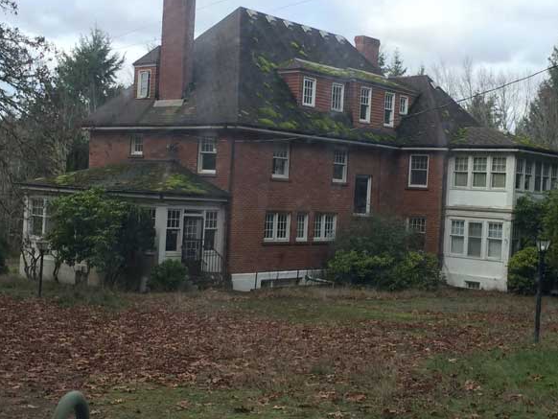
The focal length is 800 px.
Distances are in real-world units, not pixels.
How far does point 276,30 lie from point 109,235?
45.4 feet

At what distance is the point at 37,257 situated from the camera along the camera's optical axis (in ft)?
95.8

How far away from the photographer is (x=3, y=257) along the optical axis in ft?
109

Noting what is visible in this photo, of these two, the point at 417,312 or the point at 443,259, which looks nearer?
the point at 417,312

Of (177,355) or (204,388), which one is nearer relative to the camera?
(204,388)

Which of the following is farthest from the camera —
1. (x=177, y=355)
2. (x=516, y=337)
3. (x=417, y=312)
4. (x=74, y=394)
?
(x=417, y=312)

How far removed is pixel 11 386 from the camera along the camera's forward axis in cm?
1143

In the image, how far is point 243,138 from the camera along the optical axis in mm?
29415

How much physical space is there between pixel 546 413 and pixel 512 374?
7.86 ft

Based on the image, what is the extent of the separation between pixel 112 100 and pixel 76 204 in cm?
961

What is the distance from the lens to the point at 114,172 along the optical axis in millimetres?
30449

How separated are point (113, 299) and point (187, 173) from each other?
26.8 ft

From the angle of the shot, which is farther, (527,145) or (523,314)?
(527,145)

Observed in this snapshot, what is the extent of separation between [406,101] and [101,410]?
29016 mm

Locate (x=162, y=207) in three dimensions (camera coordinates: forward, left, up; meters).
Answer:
(27.44, 3.99, 0.07)

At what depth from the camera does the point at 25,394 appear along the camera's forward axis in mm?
11020

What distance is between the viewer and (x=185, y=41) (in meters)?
31.0

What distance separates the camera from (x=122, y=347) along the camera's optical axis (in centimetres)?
1515

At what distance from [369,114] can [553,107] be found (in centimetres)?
2177

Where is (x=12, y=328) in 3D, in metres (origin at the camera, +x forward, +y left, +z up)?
(16.90, 5.62, -2.51)

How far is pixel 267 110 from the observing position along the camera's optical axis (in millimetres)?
30431

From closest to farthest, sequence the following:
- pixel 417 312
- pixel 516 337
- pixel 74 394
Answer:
pixel 74 394, pixel 516 337, pixel 417 312

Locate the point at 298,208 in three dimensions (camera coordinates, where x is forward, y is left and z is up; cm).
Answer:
(3176, -78, 4)
